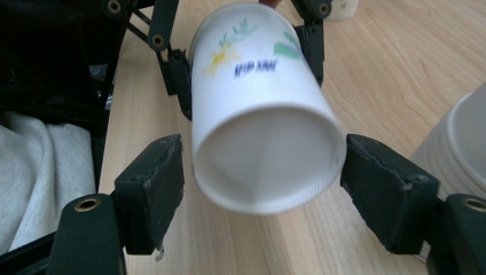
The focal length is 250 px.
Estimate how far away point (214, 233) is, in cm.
19.5
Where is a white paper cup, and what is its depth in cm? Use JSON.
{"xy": [268, 142], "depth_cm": 7.7}
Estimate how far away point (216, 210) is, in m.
0.20
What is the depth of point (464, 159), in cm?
10.2
